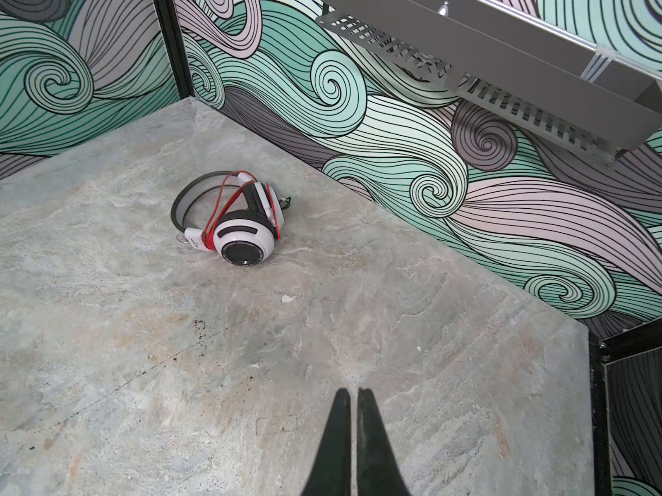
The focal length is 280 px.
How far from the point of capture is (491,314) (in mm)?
544

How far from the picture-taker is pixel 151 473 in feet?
1.180

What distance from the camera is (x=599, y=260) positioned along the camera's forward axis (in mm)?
483

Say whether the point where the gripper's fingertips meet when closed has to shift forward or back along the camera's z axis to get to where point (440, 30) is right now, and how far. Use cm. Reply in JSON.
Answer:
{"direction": "forward", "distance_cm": 19.5}

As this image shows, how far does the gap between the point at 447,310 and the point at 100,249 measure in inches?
24.89

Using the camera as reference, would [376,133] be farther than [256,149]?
No

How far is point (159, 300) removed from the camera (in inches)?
18.75

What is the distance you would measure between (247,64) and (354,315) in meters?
0.593

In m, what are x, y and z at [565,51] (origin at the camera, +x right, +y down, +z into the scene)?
(0.294, -0.231, 0.324)

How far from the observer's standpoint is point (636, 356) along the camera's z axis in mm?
508

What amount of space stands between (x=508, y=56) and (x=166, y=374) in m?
0.563

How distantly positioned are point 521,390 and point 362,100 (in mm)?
590

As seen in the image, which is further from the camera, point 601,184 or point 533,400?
point 533,400

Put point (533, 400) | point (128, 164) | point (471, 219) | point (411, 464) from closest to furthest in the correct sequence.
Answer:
point (411, 464), point (533, 400), point (471, 219), point (128, 164)

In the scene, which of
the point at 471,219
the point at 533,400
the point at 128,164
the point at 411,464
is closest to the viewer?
the point at 411,464

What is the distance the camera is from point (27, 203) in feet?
1.780

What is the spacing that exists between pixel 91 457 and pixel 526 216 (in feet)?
2.438

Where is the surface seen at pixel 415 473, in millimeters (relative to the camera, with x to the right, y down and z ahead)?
(119, 295, 386)

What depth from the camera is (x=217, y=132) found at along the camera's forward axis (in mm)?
732

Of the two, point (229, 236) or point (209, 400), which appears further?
point (229, 236)

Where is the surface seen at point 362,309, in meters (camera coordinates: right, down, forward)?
(0.061, 0.107, 0.514)

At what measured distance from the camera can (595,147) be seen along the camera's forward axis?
27.8 cm

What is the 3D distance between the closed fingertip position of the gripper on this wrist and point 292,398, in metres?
0.367

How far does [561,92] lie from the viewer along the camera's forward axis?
0.262 meters

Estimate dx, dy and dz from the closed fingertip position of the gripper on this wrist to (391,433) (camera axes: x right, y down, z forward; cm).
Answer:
(8.4, 20.7, 31.5)

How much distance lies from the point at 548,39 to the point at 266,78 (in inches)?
21.77

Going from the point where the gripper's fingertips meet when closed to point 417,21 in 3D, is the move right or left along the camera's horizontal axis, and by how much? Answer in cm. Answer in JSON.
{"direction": "right", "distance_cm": 8.9}
